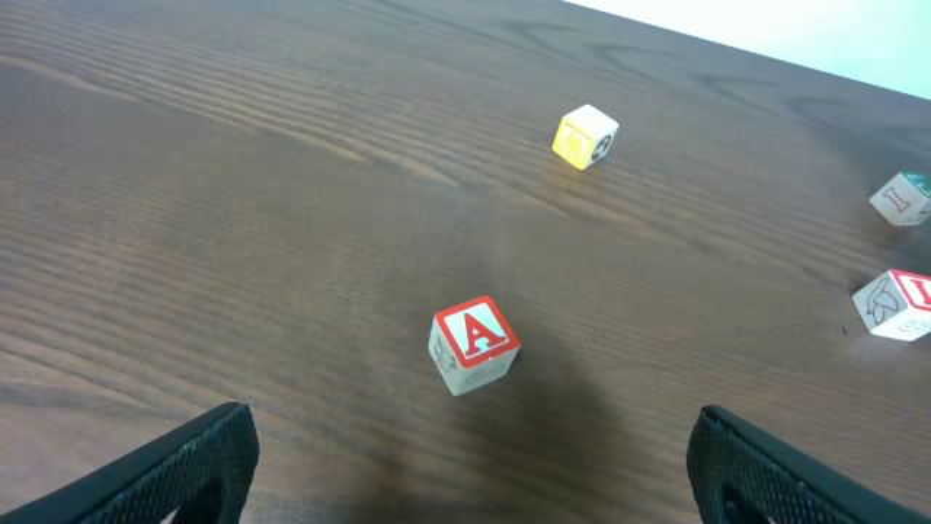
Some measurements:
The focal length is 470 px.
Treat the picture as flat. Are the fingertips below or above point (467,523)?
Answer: above
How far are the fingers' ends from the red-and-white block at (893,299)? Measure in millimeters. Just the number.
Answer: 315
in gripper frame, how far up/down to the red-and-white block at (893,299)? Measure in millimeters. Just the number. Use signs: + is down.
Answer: 70
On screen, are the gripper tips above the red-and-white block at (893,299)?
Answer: no
